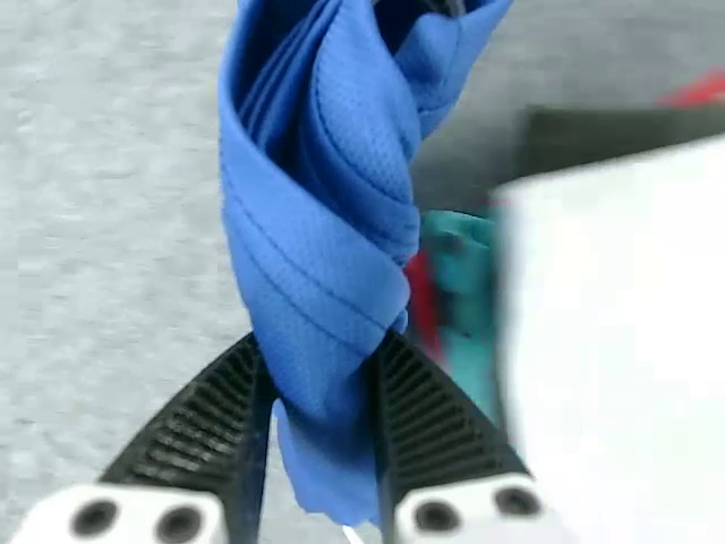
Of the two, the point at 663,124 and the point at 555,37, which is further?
the point at 555,37

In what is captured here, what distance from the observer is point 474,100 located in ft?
0.766

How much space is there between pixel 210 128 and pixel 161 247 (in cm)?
6.8

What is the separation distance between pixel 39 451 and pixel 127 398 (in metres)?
0.075

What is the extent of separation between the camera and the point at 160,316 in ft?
0.918

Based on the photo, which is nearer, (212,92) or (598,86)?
(598,86)

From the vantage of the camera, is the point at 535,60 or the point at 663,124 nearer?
the point at 663,124

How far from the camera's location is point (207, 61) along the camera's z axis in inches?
10.22

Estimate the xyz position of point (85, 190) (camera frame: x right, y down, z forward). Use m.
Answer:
(-0.147, -0.040, 0.282)

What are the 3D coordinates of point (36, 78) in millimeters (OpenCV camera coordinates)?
(-173, -101, 280)

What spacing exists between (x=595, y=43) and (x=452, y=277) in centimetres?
11.7

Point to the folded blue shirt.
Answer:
(323, 215)

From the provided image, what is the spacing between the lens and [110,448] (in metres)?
0.298

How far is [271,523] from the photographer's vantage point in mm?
280

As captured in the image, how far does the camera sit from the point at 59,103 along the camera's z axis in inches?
10.98

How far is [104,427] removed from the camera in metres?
0.297

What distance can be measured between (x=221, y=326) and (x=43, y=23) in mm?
188

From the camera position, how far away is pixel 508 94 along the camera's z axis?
9.06 inches
